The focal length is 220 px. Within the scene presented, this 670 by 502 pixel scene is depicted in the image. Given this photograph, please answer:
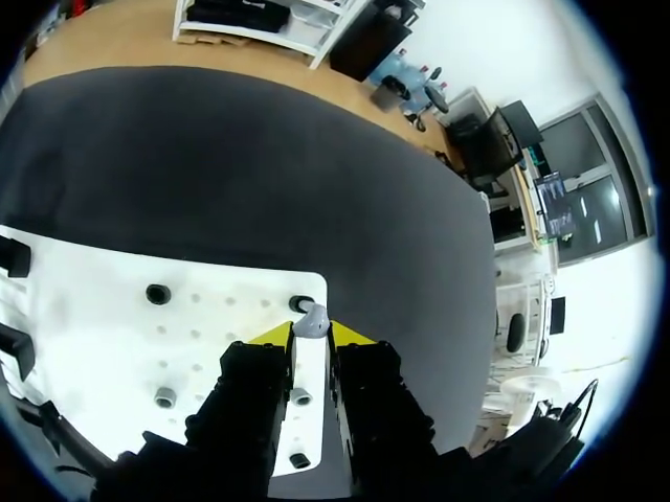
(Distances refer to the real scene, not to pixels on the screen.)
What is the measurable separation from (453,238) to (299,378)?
23.8 centimetres

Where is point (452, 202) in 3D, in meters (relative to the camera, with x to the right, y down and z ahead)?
(0.184, -0.058, 0.264)

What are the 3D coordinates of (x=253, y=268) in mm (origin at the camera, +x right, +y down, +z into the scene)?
(-38, 14, 122)

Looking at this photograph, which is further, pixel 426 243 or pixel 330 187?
pixel 426 243

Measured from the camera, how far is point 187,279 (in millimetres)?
103

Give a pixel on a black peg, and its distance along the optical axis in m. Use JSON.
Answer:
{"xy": [295, 303], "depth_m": 0.125}

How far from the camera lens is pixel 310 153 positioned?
6.50 inches

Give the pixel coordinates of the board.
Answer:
[95, 315]

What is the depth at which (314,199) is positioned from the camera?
0.517 feet

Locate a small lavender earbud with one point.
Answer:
(311, 321)

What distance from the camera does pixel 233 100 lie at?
0.469 ft

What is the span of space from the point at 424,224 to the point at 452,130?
2.705 m

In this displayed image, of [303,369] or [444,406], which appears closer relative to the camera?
[303,369]

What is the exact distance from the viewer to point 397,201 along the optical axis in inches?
7.91

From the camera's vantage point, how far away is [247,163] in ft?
0.455

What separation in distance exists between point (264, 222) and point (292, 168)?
0.155 ft

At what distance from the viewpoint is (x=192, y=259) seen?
111 mm

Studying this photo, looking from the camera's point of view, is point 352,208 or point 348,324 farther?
point 352,208

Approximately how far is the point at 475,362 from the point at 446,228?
0.690 ft

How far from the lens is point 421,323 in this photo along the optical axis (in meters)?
0.185
